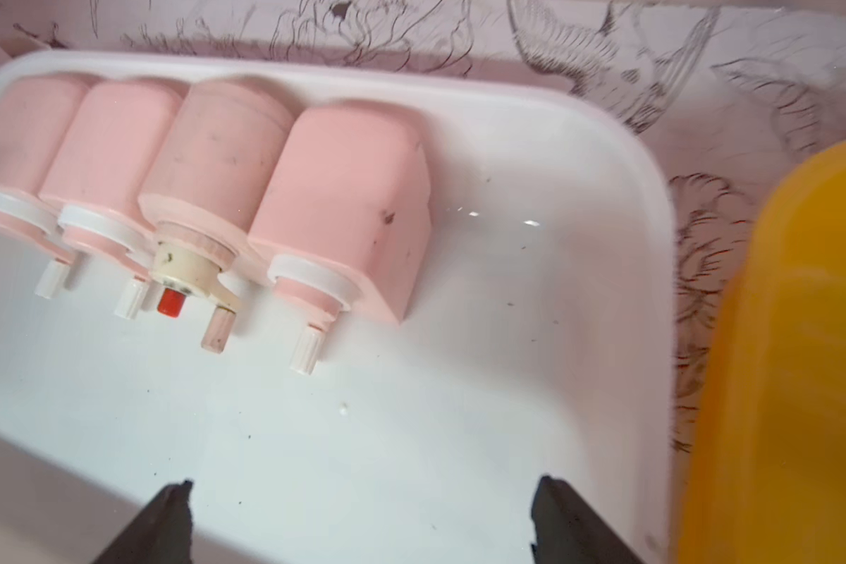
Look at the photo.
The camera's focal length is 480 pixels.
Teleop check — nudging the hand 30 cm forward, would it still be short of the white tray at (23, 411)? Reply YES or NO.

NO

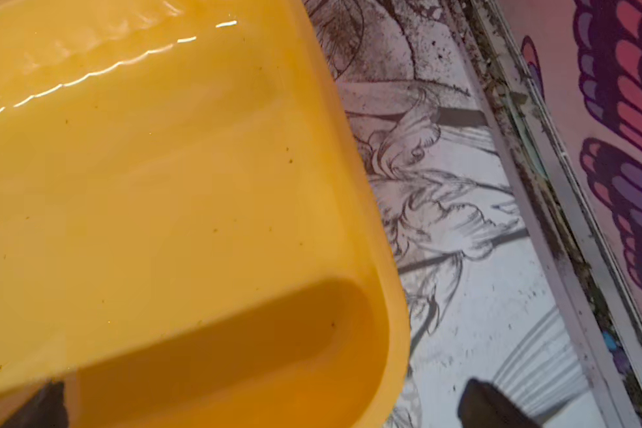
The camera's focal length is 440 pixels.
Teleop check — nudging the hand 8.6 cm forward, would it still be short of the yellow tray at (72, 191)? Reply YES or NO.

YES

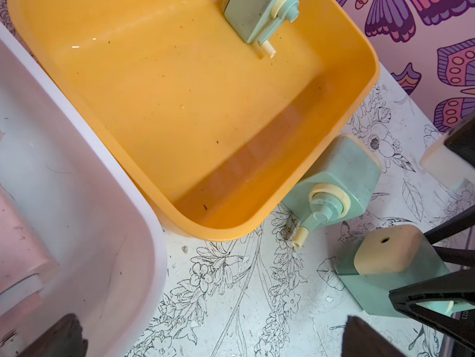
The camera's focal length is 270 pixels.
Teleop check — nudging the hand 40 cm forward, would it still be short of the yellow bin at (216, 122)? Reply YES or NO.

NO

